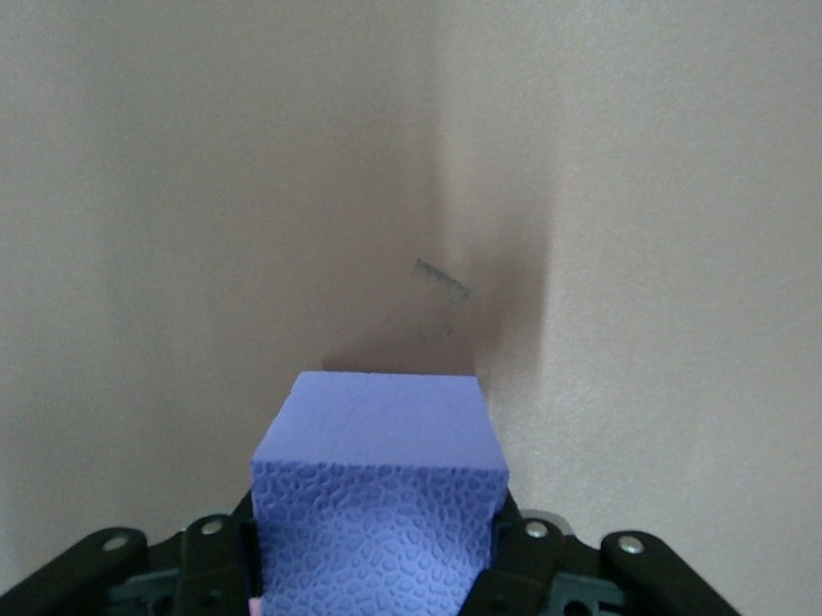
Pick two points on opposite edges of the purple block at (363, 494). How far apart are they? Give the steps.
True span ≈ 5.7 cm
Edge pixels: (252, 494), (505, 494)
Span in the image = 505 - 252 = 253 px
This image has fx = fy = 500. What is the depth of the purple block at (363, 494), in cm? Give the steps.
Depth = focal length · true span / span in the image = 500 · 5.7 / 253 = 11.3 cm
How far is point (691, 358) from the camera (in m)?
0.16
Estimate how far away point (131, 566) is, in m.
0.10
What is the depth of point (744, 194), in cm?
14.7
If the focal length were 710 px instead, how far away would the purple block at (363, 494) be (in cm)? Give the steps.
Depth = focal length · true span / span in the image = 710 · 5.7 / 253 = 16.0 cm
